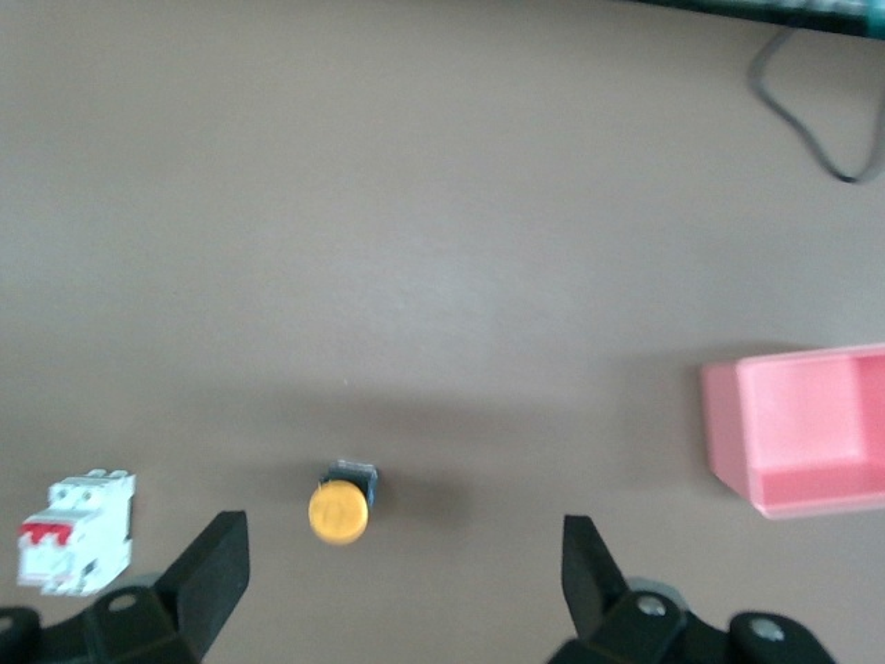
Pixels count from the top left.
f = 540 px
How much jaw opening does the yellow button require?
=> I'd put it at 1.5 inches.
Which is the more faraway one, the yellow button or the pink bin?
=> It would be the pink bin.
